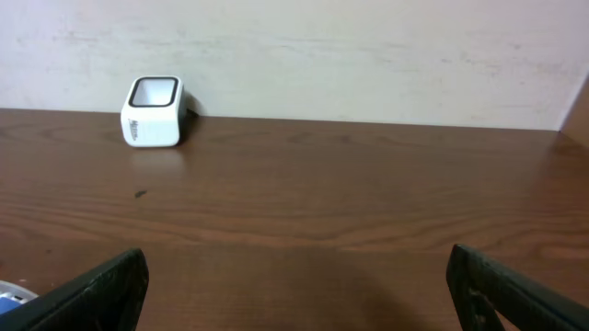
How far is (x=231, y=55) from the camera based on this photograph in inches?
21.59

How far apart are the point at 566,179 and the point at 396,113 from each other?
28.7 cm

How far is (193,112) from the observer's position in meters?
0.61

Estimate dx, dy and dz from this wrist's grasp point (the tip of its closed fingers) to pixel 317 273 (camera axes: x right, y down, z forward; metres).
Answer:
(0.026, 0.072, 0.197)

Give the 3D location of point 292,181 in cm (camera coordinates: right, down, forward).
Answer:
(0.1, 2.4, 42.4)

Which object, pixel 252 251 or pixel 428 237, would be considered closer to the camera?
pixel 252 251

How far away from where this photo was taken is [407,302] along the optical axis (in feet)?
0.88

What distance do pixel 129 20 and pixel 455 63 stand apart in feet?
1.95

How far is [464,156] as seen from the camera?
50.6 cm

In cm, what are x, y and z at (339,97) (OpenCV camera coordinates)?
(9.3, -13.2, 58.5)

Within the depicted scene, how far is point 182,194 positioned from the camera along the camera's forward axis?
0.39 meters

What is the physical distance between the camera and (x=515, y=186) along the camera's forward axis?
1.426 ft

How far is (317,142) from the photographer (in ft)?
1.73

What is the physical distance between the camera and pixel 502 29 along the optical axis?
516 mm

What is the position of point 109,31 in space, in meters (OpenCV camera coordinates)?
(-0.328, -0.239, 0.532)

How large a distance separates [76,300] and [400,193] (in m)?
0.40

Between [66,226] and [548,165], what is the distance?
27.60 inches

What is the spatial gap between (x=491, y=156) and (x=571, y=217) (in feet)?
0.51

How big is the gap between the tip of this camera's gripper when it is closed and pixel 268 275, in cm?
20.8

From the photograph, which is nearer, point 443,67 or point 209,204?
point 209,204

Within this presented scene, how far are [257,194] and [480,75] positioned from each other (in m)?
0.48

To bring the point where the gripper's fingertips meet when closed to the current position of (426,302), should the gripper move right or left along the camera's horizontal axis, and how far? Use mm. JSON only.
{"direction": "right", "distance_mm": 123}

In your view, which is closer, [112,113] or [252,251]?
[252,251]

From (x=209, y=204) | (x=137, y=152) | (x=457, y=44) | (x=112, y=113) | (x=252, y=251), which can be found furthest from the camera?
(x=112, y=113)

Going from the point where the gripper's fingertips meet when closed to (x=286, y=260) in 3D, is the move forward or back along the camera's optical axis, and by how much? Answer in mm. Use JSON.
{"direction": "forward", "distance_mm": 209}

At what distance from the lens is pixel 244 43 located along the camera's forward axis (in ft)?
1.76

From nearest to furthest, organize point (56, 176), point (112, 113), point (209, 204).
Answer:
point (209, 204), point (56, 176), point (112, 113)
